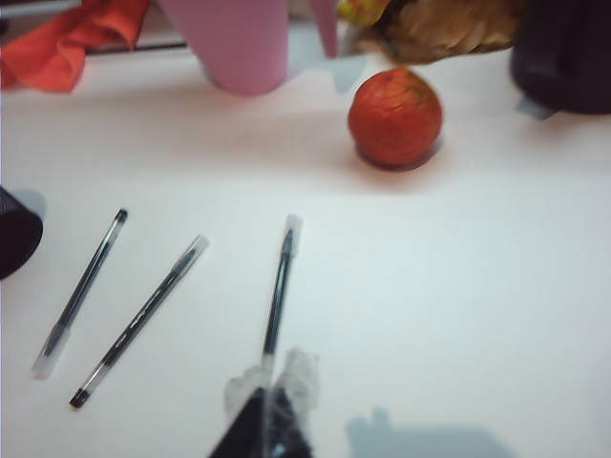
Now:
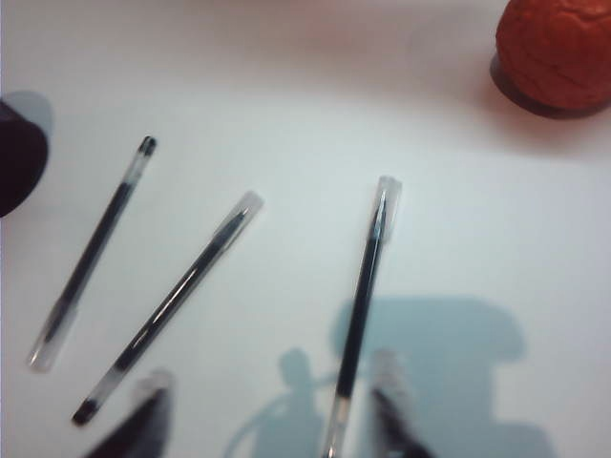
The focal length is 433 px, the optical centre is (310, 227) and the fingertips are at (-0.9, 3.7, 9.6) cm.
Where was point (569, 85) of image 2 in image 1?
[390, 149]
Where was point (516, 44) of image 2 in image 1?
[356, 129]
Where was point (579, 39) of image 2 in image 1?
[386, 122]
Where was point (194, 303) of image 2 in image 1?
[161, 314]
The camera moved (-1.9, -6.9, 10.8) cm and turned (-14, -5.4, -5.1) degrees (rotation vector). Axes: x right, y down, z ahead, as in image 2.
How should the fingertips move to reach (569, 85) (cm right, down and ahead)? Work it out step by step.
Match in image 1: (390, 149)
Lens distortion: small
Without the rotation = (390, 149) rotated by (14, 5.4, 5.1) degrees = (454, 39)
Parallax in x = 454 - 569 = -115 px
Pixels from centre = 454 - 310 = 144 px
Depth = (focal length * move right - pixels from centre * move ahead) / parallax = (433 * (-1.9) - 144 * 10.8) / (-115) = (-822.7 - 1555.2) / (-115) = -2377.9 / (-115) = 20.7 cm
Right of the camera = (x - centre x) * depth / focal length = (569 - 310) * 20.7 / 433 = 12.4 cm
Down from the camera = (y - centre y) * depth / focal length = (85 - 227) * 20.7 / 433 = -6.8 cm
Offset = (right, down, depth) - fingertips = (12.4, -6.8, 20.7) - (-0.9, 3.7, 9.6) = (13.3, -10.5, 11.1) cm
Is that point where the fingertips would close? no
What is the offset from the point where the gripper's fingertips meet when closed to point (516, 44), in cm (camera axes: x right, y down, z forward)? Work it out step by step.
Match in image 1: (356, 129)
Lens distortion: small
Without the rotation = (356, 129) rotated by (14, 5.4, 5.1) degrees = (419, 13)
Parallax in x = 419 - 516 = -97 px
Pixels from centre = 419 - 310 = 109 px
Depth = (focal length * move right - pixels from centre * move ahead) / parallax = (433 * (-1.9) - 109 * 10.8) / (-97) = (-822.7 - 1177.2) / (-97) = -1999.9 / (-97) = 20.6 cm
Right of the camera = (x - centre x) * depth / focal length = (516 - 310) * 20.6 / 433 = 9.8 cm
Down from the camera = (y - centre y) * depth / focal length = (44 - 227) * 20.6 / 433 = -8.7 cm
Offset = (right, down, depth) - fingertips = (9.8, -8.7, 20.6) - (-0.9, 3.7, 9.6) = (10.7, -12.4, 11.0) cm
Is that point where the fingertips would close? no
